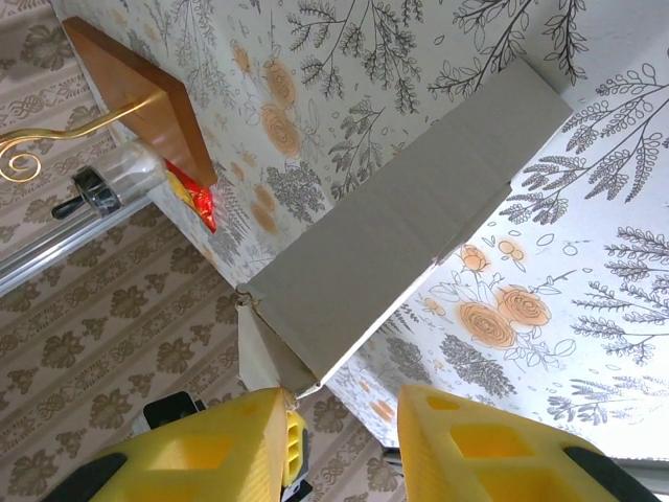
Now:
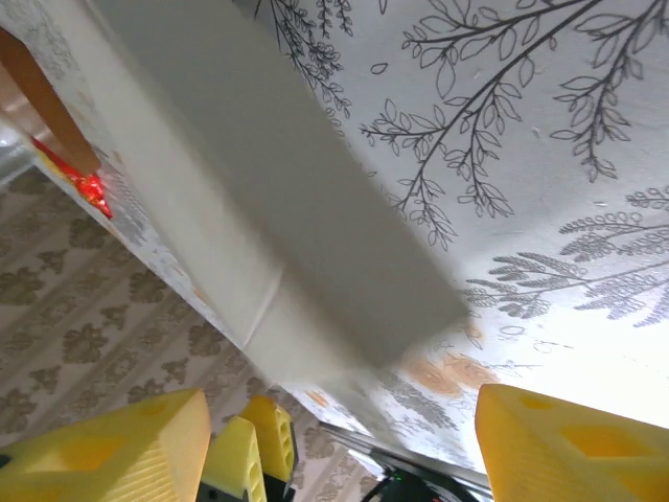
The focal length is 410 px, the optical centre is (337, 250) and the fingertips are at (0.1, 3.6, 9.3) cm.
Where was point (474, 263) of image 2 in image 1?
[513, 179]
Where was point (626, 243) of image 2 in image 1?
[604, 126]
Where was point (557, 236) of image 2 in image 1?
[563, 135]
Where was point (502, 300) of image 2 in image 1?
[534, 210]
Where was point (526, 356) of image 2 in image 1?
[560, 264]
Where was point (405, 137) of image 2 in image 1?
[456, 86]
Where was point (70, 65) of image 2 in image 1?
[216, 92]
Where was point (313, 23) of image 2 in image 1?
[398, 19]
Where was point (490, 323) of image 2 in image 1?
[529, 238]
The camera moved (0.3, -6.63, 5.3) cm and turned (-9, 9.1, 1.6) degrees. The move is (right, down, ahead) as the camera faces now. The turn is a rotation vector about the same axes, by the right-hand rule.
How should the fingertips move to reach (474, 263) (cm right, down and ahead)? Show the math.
Same point in image 1: (513, 179)
Lens distortion: small
Without the rotation = (513, 179) rotated by (9, -9.1, -1.6) degrees = (443, 112)
Parallax in y = 112 - 263 = -151 px
Pixels from centre = 112 - 250 = -138 px
Depth = (focal length * move down - pixels from centre * move ahead) / parallax = (410 * (-6.63) - (-138) * 5.3) / (-151) = (-2718.3 - (-731.4)) / (-151) = -1986.9 / (-151) = 13.2 cm
Right of the camera = (x - centre x) * depth / focal length = (474 - 337) * 13.2 / 410 = 4.4 cm
Down from the camera = (y - centre y) * depth / focal length = (263 - 250) * 13.2 / 410 = 0.4 cm
From the fingertips = (right, down, depth) - fingertips = (4.4, 0.4, 13.2) - (0.1, 3.6, 9.3) = (4.3, -3.2, 3.9) cm
If I closed now, would that point be between the fingertips? no
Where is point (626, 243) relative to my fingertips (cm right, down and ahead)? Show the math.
Same point in image 1: (604, 126)
Lens distortion: small
Without the rotation = (604, 126) rotated by (9, -9.1, -1.6) degrees = (528, 59)
Parallax in y = 59 - 243 = -184 px
Pixels from centre = 59 - 250 = -191 px
Depth = (focal length * move down - pixels from centre * move ahead) / parallax = (410 * (-6.63) - (-191) * 5.3) / (-184) = (-2718.3 - (-1012.3)) / (-184) = -1706 / (-184) = 9.3 cm
Right of the camera ≈ 6.7 cm
Down from the camera ≈ -0.2 cm
From the fingertips = (right, down, depth) - fingertips = (6.7, -0.2, 9.3) - (0.1, 3.6, 9.3) = (6.6, -3.8, 0.0) cm
If I closed now, would that point be between the fingertips? no
